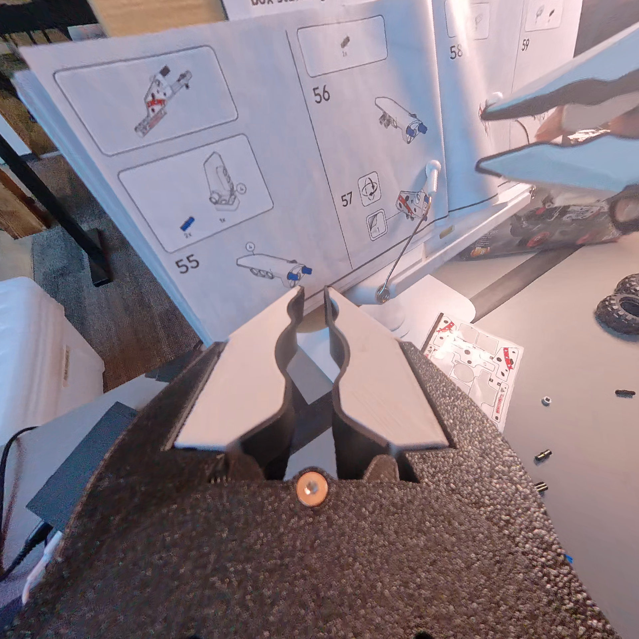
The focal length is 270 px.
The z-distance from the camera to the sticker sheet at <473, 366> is 317 millimeters.
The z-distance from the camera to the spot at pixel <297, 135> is 130 millimeters.
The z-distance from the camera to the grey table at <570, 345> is 331 millimeters.
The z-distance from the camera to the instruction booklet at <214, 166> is 117 millimeters.
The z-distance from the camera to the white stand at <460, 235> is 206 millimeters.
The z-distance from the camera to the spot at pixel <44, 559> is 217 millimeters.
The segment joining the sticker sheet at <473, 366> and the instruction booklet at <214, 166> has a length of 327 millimeters.
